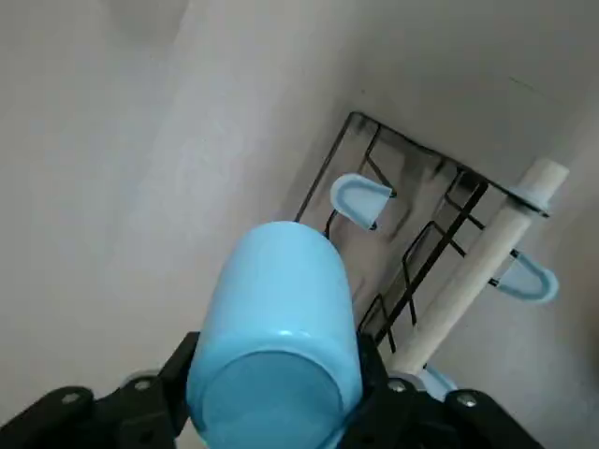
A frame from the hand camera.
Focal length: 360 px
Q1. Let me know the depth of the spot at pixel column 168, row 58. Give it in millimetres.
A1. 291

Q2. Locate the cup and estimate the distance from the camera (millimetres). If it isn't there, say "None".
A2. column 275, row 337, 108 mm

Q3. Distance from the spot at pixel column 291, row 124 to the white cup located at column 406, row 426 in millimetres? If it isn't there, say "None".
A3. None

Q4. Tell me how far into the scene the spot at pixel column 209, row 176 sits, measured from the camera. Give it in millimetres.
A4. 320

